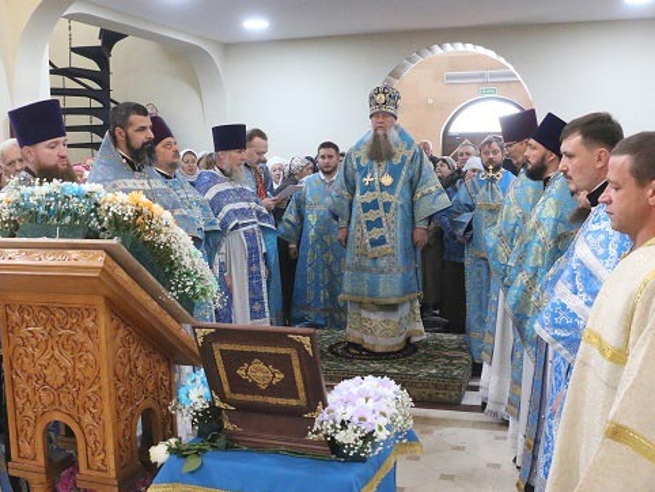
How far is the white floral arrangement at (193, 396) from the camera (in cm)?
235.0
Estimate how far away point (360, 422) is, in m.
2.17
